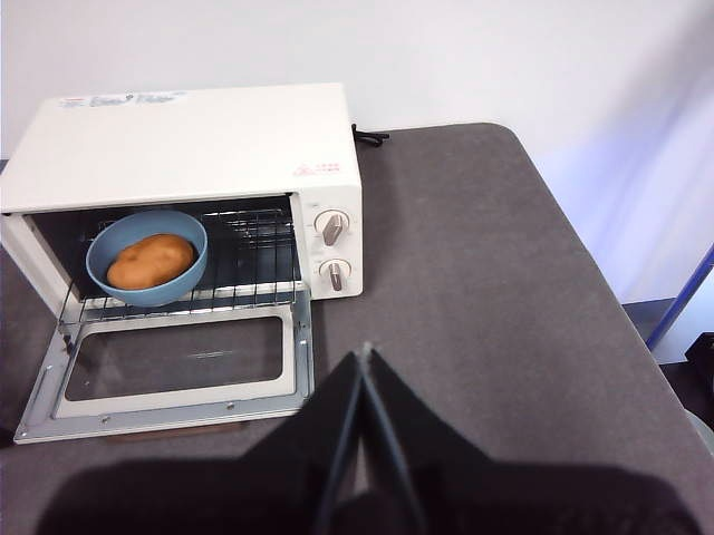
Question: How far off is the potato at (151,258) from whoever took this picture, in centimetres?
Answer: The potato at (151,258) sits about 51.3 cm away.

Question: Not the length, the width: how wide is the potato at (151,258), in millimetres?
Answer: That'd be about 52 mm.

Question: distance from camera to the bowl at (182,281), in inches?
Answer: Its depth is about 20.2 in.

